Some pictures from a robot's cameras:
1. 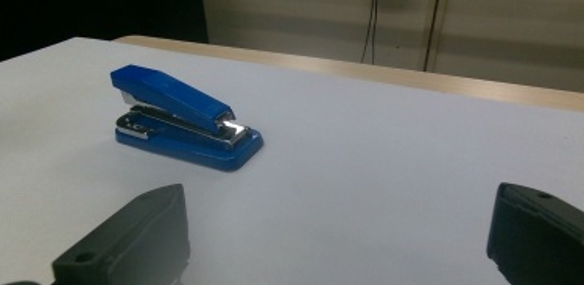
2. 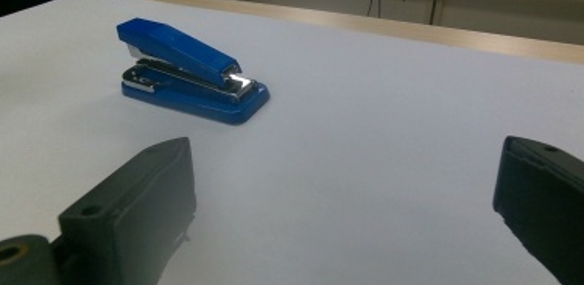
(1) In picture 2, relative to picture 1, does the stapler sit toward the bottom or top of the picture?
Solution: top
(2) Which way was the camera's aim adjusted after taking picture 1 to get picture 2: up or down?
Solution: down
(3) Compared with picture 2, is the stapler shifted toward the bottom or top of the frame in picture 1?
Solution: bottom
